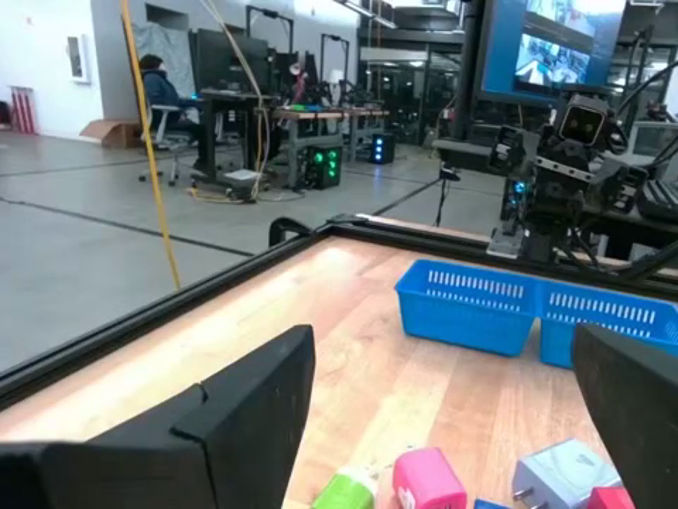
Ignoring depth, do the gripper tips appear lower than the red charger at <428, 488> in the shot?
no
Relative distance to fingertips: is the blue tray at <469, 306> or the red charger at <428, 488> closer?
red charger
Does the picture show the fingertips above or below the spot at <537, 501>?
above
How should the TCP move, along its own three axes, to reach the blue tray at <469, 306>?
6.0 cm to the right / 14.7 cm down / 32.3 cm forward
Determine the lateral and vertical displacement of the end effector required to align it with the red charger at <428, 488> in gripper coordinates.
0.7 cm to the right / 16.2 cm down
